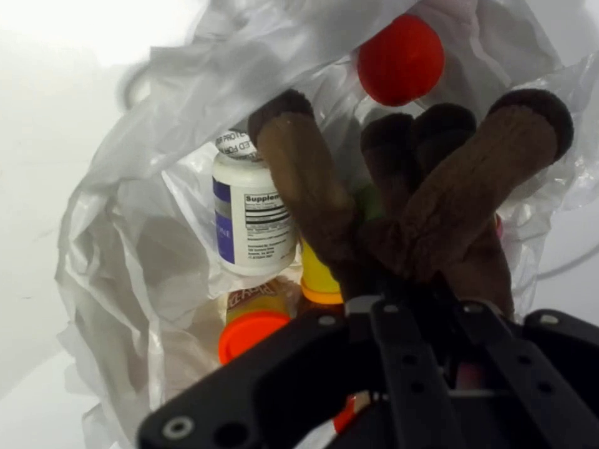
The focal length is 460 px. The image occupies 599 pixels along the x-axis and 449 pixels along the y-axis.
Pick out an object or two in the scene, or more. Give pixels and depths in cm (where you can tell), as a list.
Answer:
- orange-lidded Play-Doh tub (253, 333)
- white supplement bottle (259, 225): 24.6 cm
- red ball (402, 60): 22.1 cm

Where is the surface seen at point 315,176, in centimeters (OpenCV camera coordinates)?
(0.6, -1.8, 17.0)

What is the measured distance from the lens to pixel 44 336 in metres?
0.318

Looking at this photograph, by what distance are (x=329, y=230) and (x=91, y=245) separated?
0.340 feet

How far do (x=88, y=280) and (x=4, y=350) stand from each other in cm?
17.7

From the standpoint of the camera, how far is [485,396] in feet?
0.308

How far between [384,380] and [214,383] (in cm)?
3.5

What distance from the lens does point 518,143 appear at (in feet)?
0.462

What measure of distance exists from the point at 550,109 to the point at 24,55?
0.240 meters

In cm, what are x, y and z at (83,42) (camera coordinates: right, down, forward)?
(-10.8, -9.1, 23.6)

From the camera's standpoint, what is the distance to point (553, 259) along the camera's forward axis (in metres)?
0.360

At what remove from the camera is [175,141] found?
0.574 feet

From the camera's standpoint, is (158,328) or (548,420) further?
(158,328)

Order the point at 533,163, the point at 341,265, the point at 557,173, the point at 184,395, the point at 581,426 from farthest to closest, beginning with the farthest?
1. the point at 557,173
2. the point at 341,265
3. the point at 533,163
4. the point at 184,395
5. the point at 581,426

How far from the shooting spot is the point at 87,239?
196mm

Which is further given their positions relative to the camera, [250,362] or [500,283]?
[500,283]

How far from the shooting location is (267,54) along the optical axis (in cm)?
18.2

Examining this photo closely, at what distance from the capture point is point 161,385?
0.761 feet
